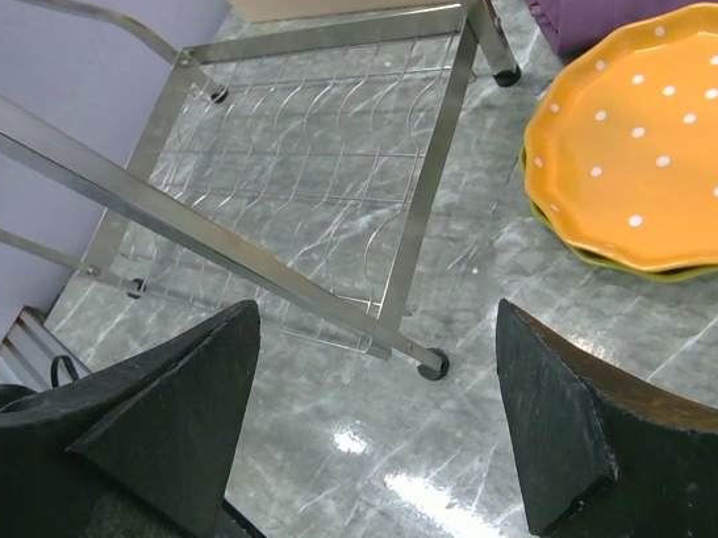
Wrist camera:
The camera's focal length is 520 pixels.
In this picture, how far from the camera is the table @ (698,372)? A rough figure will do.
Approximately 30 cm

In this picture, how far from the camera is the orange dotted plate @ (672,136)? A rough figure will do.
Approximately 33 cm

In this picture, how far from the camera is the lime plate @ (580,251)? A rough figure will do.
Approximately 33 cm

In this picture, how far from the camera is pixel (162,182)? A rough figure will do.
Approximately 66 cm

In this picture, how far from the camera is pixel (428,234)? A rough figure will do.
Approximately 43 cm

